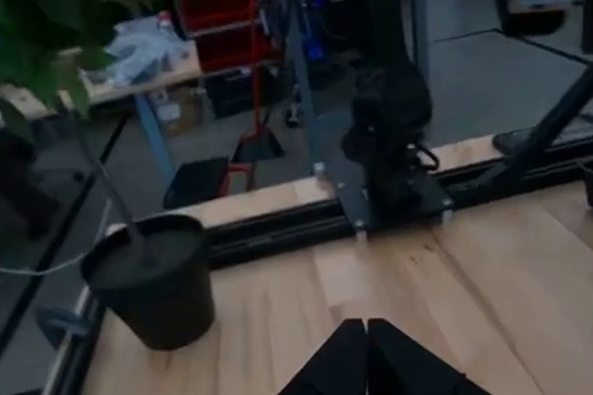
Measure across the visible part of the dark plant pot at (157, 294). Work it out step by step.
Physical size ≈ 9.9 cm
Edges: (110, 308), (209, 259)
Size in the image = √((209 − 110)² + (308 − 259)²) = 110 px
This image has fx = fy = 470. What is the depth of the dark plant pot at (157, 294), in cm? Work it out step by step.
Depth = focal length × physical size ÷ size in the image = 470 × 9.9 ÷ 110 = 42.3 cm
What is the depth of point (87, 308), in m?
0.522
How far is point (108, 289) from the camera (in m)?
0.412
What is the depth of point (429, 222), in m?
0.575
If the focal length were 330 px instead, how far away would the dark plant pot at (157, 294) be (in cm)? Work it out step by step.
Depth = focal length × physical size ÷ size in the image = 330 × 9.9 ÷ 110 = 29.7 cm
